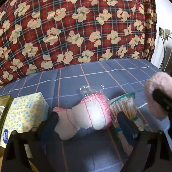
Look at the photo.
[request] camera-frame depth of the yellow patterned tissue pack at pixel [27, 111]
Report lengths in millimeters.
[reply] Close to 109 mm.
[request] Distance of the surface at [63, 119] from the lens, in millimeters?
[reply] The camera is 110 mm from the surface at [63, 119].
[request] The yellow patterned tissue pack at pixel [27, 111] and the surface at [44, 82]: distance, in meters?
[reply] My estimate is 0.179 m.
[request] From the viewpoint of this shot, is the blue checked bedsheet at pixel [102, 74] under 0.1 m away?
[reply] No.
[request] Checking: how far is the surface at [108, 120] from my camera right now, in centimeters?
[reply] Looks like 11.0 cm.
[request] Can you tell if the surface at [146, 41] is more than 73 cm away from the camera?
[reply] No.
